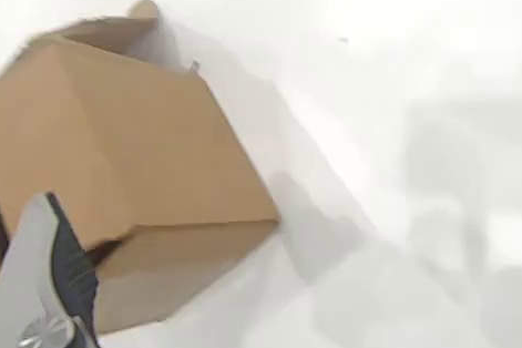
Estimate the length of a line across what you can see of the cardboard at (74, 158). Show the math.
Real span ≈ 11.6 cm
Edges: (16, 57), (165, 317)
Span in pixels = √((165 - 16)² + (317 - 57)²) = 300 px
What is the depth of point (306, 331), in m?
0.21
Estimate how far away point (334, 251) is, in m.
0.21
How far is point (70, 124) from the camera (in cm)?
16.9
